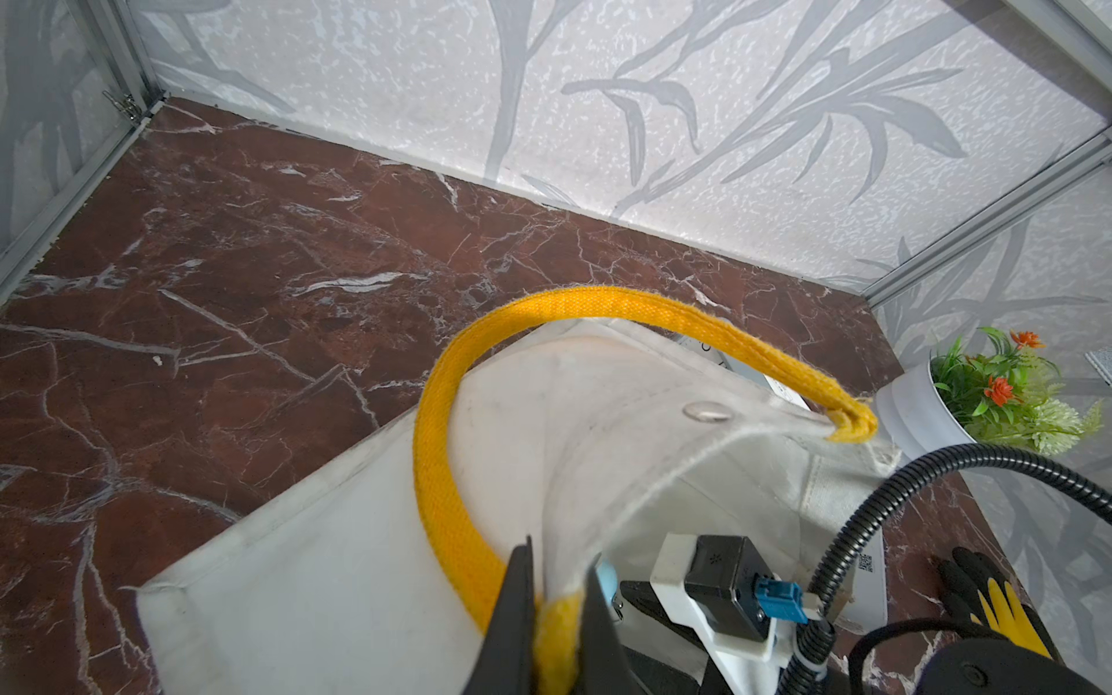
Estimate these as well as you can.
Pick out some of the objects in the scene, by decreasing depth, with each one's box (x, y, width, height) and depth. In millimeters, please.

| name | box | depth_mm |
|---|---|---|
| black yellow glove | [939, 547, 123, 116] | 462 |
| potted plant | [875, 327, 226, 131] | 438 |

